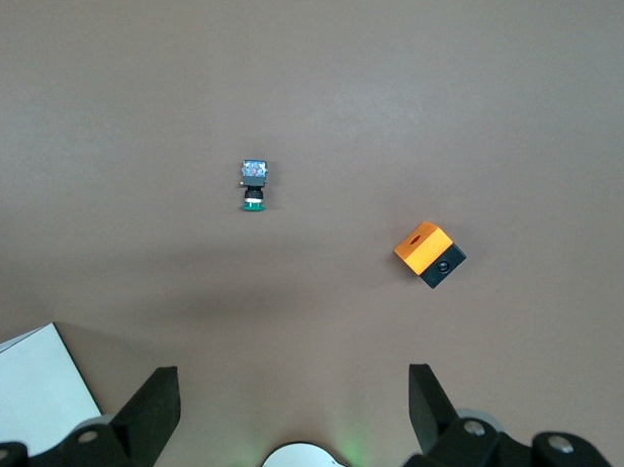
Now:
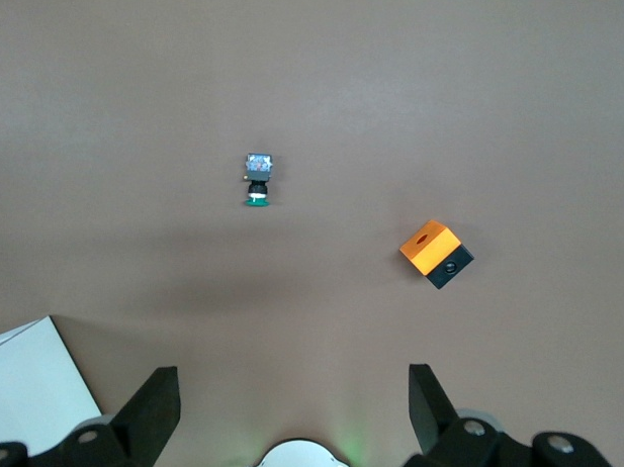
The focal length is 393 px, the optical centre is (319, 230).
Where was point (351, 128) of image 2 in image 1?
[343, 134]
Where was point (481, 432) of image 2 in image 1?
on the gripper
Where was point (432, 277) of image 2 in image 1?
[425, 276]
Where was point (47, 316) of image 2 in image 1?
[50, 323]
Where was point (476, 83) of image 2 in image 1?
[464, 87]
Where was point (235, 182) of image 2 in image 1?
[231, 188]
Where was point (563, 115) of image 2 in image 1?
[550, 116]
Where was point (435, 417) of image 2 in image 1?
on the gripper
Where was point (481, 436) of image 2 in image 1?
on the gripper
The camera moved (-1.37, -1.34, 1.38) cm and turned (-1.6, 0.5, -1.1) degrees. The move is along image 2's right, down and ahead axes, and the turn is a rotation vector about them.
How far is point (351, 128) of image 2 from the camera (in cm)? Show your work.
Same point in image 1: (343, 134)
Lens distortion: small
With the camera's turn undone = (343, 134) rotated by (1.6, -0.5, 1.1) degrees = (342, 123)
Disparity in x = 342 - 351 = -9 px, too small to triangulate
Depth by eye: about 60.3 cm
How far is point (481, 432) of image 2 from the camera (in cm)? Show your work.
Same point in image 1: it moves with the camera, so can't triangulate
Depth by eye: about 10.2 cm
